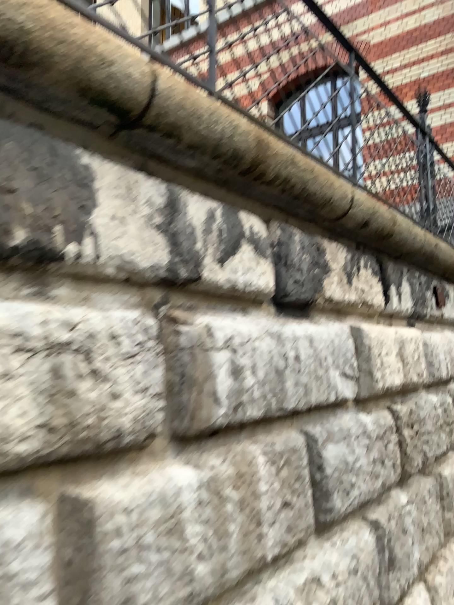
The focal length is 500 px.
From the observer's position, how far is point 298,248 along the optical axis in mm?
2115

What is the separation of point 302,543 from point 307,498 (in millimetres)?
155

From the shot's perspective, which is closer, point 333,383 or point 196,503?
point 196,503

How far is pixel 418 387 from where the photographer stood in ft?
9.66

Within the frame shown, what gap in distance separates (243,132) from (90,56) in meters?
0.62

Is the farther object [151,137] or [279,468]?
[279,468]

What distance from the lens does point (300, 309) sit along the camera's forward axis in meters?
2.11

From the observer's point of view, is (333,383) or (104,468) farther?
(333,383)

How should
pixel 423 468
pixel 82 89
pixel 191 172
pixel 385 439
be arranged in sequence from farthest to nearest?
pixel 423 468, pixel 385 439, pixel 191 172, pixel 82 89

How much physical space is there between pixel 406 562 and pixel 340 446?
928 millimetres

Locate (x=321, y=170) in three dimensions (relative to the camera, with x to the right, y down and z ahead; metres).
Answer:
(0.40, -0.52, 2.09)

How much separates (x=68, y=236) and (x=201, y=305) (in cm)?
58

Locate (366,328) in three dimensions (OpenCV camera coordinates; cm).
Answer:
(71, 16, 252)

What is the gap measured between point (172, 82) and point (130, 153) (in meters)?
0.25

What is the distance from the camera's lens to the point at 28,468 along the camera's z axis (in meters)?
1.10

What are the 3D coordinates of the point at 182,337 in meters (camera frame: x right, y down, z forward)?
(-0.12, 0.12, 1.42)

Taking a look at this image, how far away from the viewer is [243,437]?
167 cm

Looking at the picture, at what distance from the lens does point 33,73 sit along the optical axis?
43.3 inches

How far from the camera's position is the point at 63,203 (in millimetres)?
1186

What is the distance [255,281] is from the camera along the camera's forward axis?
180 centimetres

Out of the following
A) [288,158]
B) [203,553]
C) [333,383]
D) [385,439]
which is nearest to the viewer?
[203,553]

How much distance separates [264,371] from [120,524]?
0.73 m

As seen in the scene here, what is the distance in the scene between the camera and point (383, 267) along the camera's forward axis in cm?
303
